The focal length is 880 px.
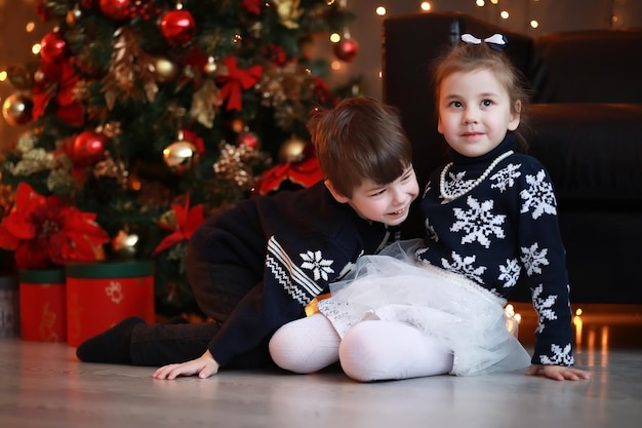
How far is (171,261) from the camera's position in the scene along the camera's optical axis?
2.04 metres

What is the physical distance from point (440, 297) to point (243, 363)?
0.36m

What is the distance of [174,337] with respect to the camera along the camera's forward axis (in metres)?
1.53

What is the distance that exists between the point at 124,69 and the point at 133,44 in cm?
6

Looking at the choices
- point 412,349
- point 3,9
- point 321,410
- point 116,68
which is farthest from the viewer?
point 3,9

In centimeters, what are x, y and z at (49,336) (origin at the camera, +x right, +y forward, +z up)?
(-61, 196, -27)

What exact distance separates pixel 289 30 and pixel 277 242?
85 centimetres

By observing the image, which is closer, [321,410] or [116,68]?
[321,410]

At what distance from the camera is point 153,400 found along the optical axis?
1.20 meters

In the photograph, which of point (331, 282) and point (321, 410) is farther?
point (331, 282)

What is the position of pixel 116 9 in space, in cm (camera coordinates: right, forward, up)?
(-47, 200, 47)

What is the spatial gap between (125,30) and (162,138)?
26cm

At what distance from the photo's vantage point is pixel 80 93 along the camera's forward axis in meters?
2.07

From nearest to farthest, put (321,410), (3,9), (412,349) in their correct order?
(321,410) → (412,349) → (3,9)

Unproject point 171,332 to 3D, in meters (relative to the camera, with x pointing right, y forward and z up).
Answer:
(-0.26, 1.53, -0.21)

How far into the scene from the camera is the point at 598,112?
158 centimetres

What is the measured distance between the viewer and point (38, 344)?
6.27 feet

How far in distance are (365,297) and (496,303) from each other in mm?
214

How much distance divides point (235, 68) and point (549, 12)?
43.1 inches

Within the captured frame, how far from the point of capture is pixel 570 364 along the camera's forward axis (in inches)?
53.2

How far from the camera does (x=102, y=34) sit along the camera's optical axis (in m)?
2.03

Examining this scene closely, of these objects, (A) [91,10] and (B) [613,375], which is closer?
(B) [613,375]

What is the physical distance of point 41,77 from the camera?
222cm
